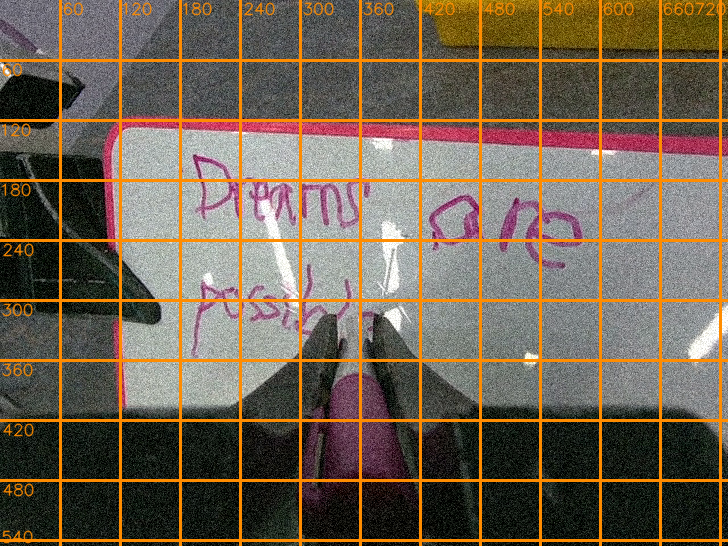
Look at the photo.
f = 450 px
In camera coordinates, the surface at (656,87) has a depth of 0.359 metres.
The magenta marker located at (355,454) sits 0.073 metres from the camera.
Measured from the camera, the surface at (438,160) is 0.186 metres away.
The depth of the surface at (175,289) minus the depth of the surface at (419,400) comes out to 0.183 metres.
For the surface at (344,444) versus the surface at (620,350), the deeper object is the surface at (620,350).
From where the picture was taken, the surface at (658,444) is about 0.033 metres away.
